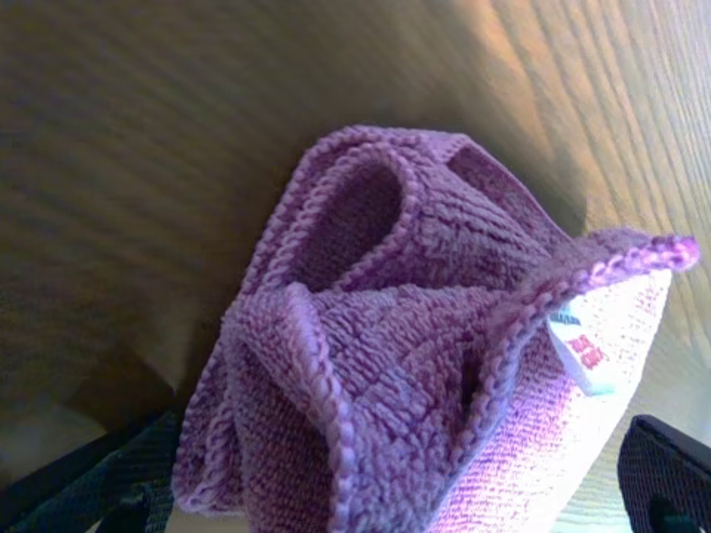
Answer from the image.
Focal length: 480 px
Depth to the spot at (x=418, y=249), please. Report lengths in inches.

Depth: 3.7 in.

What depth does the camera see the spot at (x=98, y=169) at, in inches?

The depth is 3.3 in.

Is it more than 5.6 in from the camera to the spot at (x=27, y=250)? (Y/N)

N

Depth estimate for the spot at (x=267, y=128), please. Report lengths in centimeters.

I'd say 10.0 cm.

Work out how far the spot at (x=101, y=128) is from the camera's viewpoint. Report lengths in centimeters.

8.2 cm from the camera.

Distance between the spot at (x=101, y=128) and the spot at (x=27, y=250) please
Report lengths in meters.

About 0.023 m apart.

